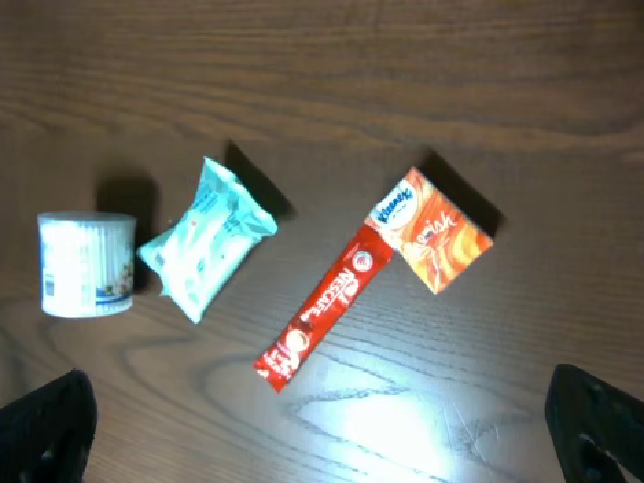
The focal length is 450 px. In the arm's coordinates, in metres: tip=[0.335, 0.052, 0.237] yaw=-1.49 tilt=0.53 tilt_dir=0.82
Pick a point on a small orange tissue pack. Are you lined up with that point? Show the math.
Small orange tissue pack: at (422, 225)
Spot straight below the gripper: (434, 284)
Gap right in the image ≈ -0.009 m
Gap up in the image ≈ 0.040 m
Image right, in the arm's axes = (cos(yaw), sin(yaw)) = (cos(-1.49), sin(-1.49)) = (0.081, -0.997)
Image up, in the arm's axes = (-sin(yaw), cos(yaw)) = (0.997, 0.081)
Move = gap right · image right + gap up · image up = -0.009 · (0.081, -0.997) + 0.040 · (0.997, 0.081) = (0.039, 0.012) m
Target = tip + move = (0.335, 0.052) + (0.039, 0.012) = (0.374, 0.064) m
Length of the move = √(0.039² + 0.012²) = 0.041 m
Lined up (within 0.02 m)? 0.041 ≥ 0.02, so no
